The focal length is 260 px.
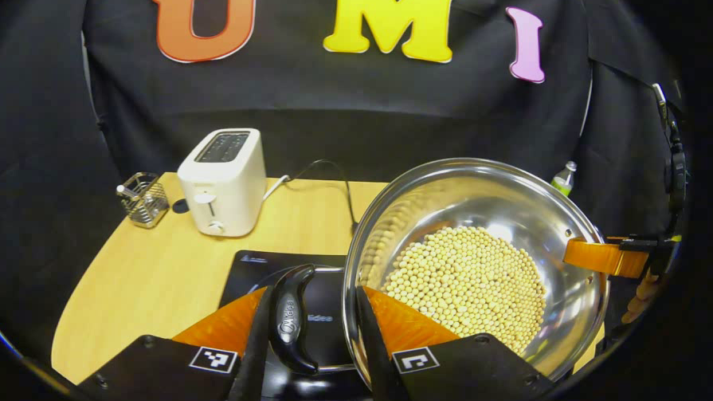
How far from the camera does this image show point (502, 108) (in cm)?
61.9

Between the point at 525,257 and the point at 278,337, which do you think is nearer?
the point at 278,337

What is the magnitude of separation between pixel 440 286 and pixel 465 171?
116 millimetres

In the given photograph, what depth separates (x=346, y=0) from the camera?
0.415m

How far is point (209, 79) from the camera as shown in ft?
1.555

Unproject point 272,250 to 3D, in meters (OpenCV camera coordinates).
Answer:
(-0.147, 0.103, 0.426)

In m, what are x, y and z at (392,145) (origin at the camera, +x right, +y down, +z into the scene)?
(0.101, -0.168, 0.677)

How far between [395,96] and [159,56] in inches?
24.70

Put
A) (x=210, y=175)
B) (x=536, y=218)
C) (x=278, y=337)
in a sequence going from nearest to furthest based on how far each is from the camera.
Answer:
(x=278, y=337) < (x=536, y=218) < (x=210, y=175)

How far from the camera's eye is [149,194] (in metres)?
0.383

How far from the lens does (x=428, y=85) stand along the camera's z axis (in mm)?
587

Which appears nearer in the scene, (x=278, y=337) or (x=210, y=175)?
(x=278, y=337)

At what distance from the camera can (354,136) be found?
64.3cm

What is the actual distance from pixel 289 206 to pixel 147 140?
0.498 meters

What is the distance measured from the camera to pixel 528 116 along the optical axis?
2.029ft

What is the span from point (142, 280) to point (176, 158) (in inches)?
17.57

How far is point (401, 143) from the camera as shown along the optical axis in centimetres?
67.7
